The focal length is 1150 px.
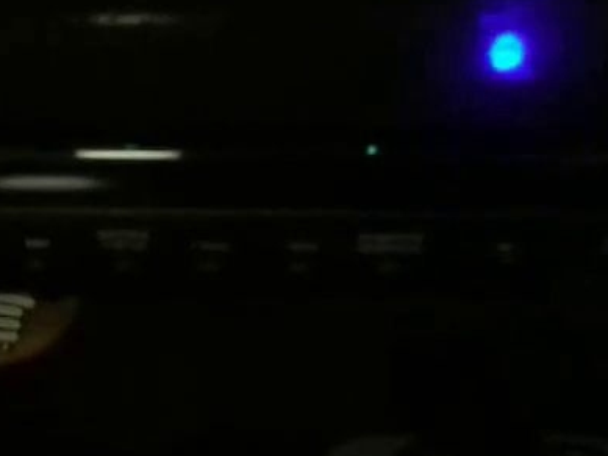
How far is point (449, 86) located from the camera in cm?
16.9

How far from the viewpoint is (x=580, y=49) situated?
172 mm

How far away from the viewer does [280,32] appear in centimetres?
17.1

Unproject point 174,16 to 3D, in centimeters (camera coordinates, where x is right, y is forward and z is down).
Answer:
(-2.0, 17.2, -3.2)

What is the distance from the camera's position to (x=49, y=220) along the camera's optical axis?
0.17 metres

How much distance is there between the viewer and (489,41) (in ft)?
0.56

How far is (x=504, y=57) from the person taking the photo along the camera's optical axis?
17.1 cm

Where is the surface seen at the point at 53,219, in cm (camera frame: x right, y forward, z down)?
(-3.7, 16.7, -0.1)

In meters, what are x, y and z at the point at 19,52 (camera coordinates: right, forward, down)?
(-0.042, 0.169, -0.026)

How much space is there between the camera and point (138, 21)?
0.561ft

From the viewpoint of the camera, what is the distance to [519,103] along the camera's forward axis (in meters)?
0.17

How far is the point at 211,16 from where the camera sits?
0.564 feet
